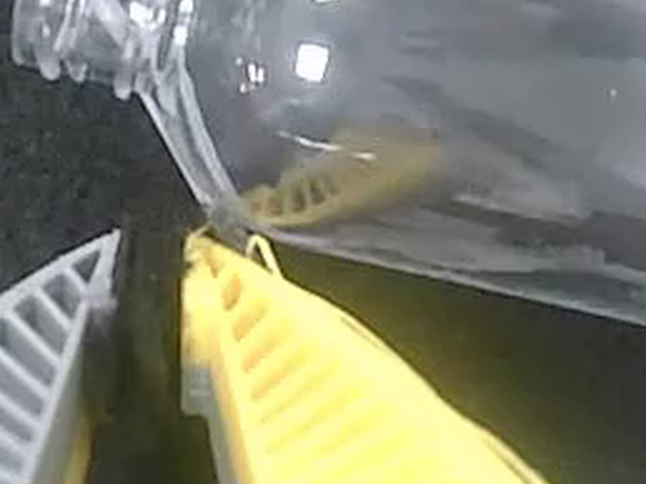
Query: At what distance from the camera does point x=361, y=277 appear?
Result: 0.141 m
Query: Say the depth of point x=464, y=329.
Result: 0.145 m
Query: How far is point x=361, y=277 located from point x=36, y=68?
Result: 0.048 m
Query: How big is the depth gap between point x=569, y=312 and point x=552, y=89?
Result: 0.029 m
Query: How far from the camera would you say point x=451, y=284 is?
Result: 0.145 m
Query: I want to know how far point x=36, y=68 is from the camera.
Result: 0.138 m
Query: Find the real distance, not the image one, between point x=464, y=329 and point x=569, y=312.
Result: 0.013 m
